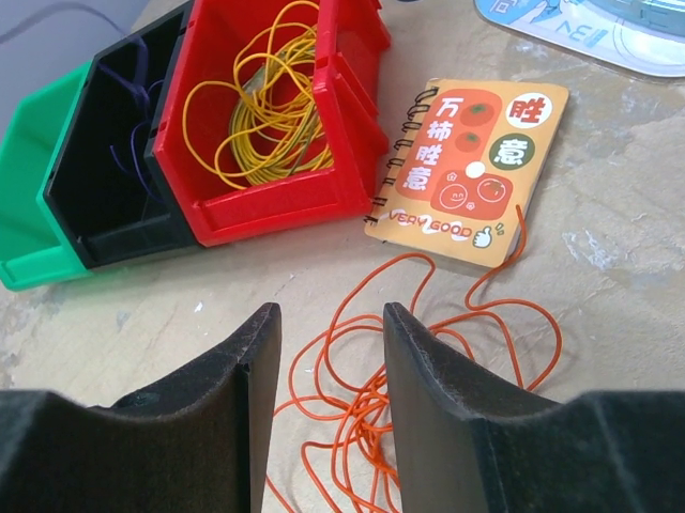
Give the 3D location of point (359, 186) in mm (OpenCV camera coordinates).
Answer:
(8, -36, 241)

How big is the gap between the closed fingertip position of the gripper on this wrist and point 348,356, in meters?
0.105

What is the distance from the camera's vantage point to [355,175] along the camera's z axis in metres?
0.239

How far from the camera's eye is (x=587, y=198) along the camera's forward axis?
0.713 feet

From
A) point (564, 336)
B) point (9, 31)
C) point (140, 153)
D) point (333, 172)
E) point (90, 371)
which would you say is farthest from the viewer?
point (9, 31)

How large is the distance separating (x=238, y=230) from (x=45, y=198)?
0.528 feet

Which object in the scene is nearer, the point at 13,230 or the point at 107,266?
the point at 107,266

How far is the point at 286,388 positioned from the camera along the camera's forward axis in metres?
0.260

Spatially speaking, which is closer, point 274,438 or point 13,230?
point 274,438

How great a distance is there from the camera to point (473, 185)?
0.238 metres

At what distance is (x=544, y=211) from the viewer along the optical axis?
0.738ft

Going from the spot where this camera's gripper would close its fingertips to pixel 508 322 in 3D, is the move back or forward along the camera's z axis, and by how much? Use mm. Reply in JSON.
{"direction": "forward", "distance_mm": 64}

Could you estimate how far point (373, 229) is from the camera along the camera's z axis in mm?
258

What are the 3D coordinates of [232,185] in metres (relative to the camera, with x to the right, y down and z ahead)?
(-0.067, -0.043, 0.281)

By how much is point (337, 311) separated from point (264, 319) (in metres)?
0.137

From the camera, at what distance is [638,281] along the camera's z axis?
19.3 centimetres

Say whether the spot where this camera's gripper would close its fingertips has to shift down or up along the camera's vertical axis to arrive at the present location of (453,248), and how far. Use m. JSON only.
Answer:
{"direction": "up", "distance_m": 0.022}

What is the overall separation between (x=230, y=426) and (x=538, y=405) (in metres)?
0.049

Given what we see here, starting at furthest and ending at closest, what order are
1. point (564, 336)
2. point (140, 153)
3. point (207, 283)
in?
point (140, 153)
point (207, 283)
point (564, 336)

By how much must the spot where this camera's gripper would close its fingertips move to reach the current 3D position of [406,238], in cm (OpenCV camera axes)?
(3.7, -2.7, 9.6)

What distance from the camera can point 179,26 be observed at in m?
0.346

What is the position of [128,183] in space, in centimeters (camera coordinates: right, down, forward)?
(-18.0, -6.2, 38.9)

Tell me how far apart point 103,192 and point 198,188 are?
12.8cm

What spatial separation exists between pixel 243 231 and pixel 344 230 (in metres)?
0.061

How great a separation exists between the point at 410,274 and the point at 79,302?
31.0cm

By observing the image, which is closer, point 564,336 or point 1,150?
point 564,336

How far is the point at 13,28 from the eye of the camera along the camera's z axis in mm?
554
